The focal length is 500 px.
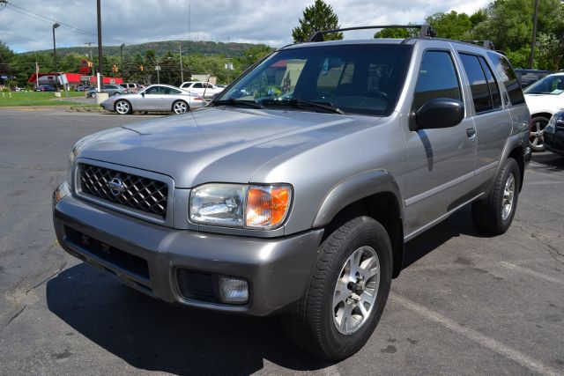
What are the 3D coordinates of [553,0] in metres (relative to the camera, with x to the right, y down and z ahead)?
(26.77, -18.48, 49.25)

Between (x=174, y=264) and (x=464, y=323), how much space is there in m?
2.03

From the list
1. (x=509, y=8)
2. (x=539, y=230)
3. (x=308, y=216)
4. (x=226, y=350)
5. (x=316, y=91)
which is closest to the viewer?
(x=308, y=216)

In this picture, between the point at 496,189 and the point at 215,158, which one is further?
the point at 496,189

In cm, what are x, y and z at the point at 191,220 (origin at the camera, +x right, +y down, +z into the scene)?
(-43, 15, 236)

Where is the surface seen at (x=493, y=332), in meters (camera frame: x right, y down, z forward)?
(1.34, 0.92, 3.17)

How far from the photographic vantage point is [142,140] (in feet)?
9.39

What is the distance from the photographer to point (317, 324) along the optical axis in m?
2.52

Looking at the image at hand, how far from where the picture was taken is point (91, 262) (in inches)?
112

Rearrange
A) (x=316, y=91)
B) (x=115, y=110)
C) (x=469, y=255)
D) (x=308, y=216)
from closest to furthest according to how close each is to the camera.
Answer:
(x=308, y=216) < (x=316, y=91) < (x=469, y=255) < (x=115, y=110)

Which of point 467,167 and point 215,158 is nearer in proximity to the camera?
point 215,158

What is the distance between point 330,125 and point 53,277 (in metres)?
2.54

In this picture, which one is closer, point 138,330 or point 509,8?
point 138,330

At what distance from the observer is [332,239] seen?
8.41ft

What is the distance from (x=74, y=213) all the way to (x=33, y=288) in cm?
125

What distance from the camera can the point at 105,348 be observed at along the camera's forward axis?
2945mm

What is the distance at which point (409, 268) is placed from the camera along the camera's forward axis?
14.0ft

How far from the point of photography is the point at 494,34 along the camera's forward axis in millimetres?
50719

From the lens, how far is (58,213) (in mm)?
2967

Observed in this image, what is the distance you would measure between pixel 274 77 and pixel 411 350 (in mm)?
2272

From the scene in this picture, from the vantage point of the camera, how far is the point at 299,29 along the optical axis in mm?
78312

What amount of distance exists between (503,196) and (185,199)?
374cm

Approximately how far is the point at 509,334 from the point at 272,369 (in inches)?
60.6
